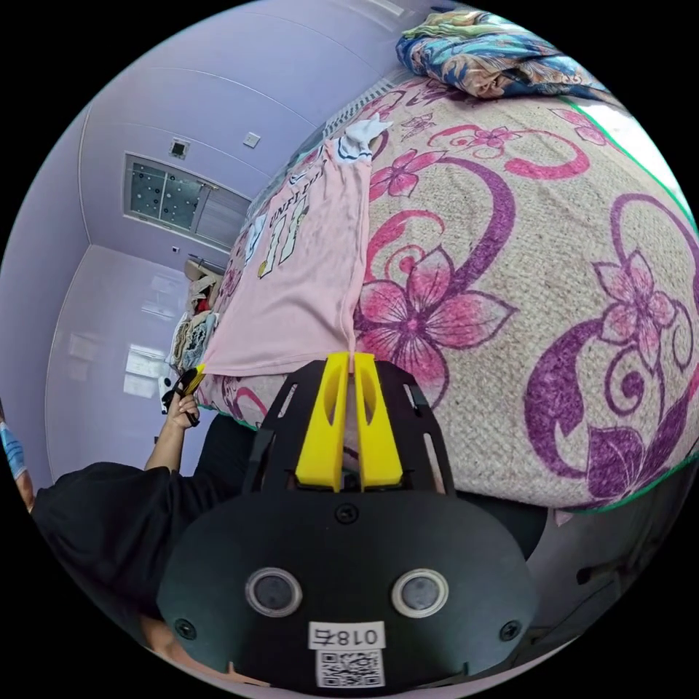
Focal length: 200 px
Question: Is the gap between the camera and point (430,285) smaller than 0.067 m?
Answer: No.

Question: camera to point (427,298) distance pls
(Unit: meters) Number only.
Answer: 0.163

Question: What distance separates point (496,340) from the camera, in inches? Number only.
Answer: 4.6

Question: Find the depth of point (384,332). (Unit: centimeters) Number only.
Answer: 18.3

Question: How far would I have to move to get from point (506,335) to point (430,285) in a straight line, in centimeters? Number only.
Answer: 7.8

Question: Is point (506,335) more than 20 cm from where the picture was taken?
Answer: No.

